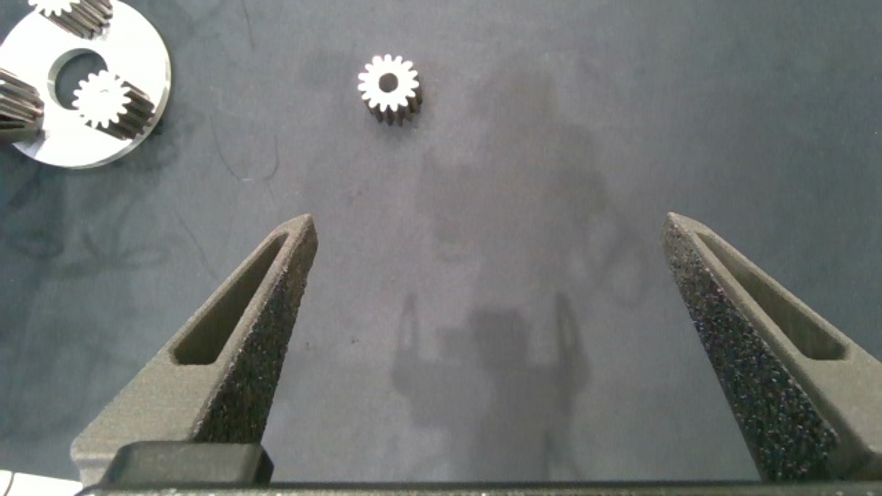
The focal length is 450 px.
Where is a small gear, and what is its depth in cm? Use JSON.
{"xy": [390, 87], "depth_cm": 31.7}
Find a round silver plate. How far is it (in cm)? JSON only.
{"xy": [37, 48], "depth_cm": 34.6}
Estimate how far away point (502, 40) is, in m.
0.33
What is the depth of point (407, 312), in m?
0.32
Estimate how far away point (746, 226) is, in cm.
30.7
